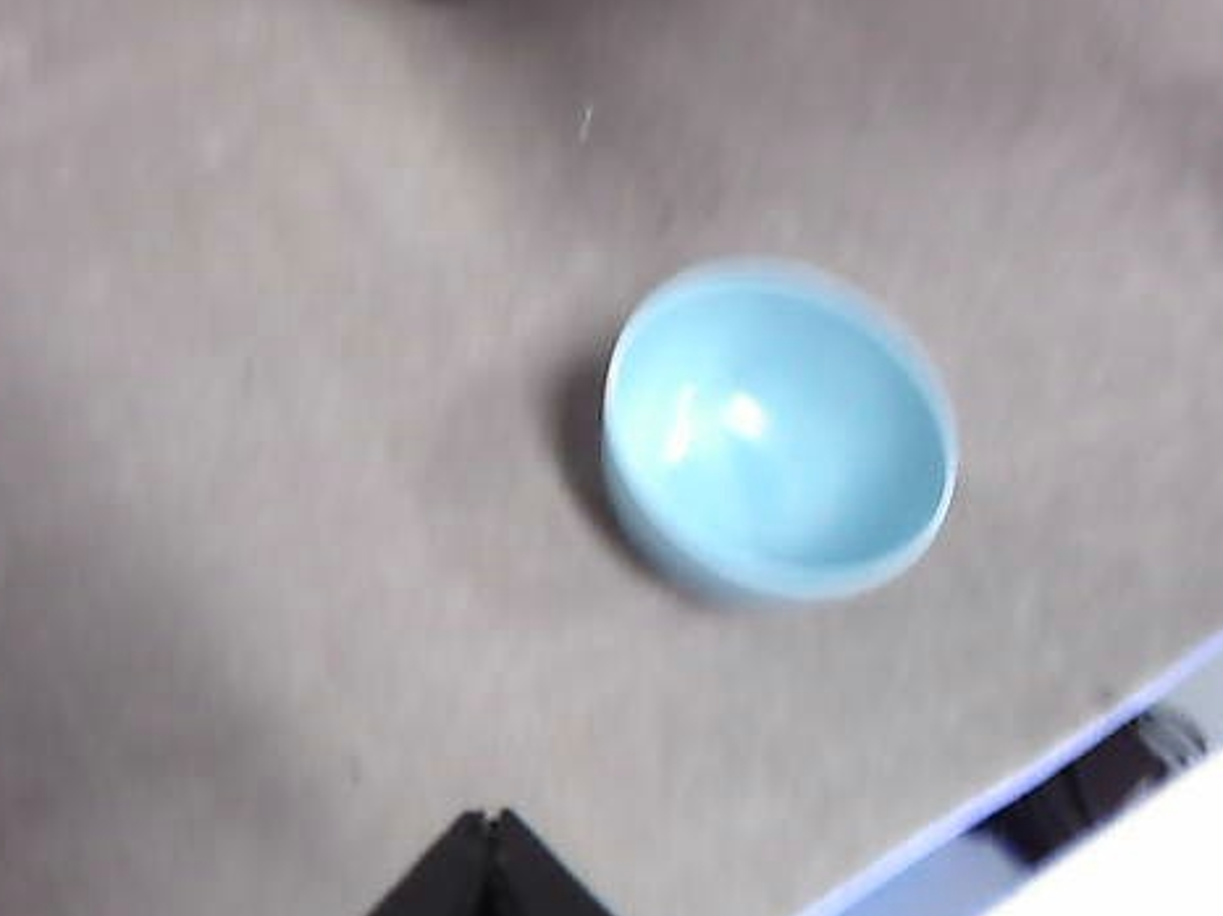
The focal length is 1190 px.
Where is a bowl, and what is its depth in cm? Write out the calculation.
Position in the image: (778, 429)
Endpoints: (602, 431), (953, 431)
Size in the image = 953 - 602 = 351 px
True size ≈ 12.1 cm
Depth = focal length · true size / size in the image = 1190 · 12.1 / 351 = 41.0 cm
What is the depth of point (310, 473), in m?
0.416
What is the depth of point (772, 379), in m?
0.439
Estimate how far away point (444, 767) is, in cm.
38.1
